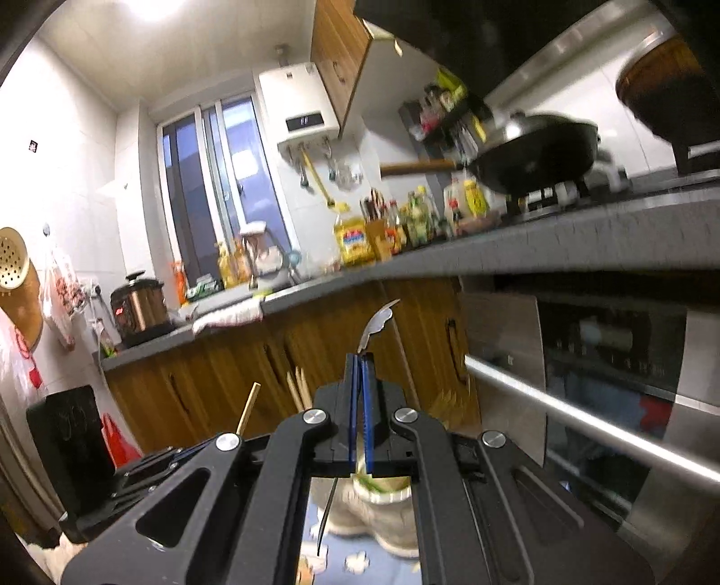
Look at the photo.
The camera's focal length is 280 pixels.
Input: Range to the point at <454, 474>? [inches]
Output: 2.1
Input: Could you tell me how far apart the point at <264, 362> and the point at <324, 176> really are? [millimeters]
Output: 1041
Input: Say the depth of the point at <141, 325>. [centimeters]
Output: 88.0
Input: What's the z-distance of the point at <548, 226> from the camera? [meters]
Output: 0.199
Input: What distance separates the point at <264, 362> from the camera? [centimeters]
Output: 88.6
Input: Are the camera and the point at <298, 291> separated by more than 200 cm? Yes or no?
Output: No.
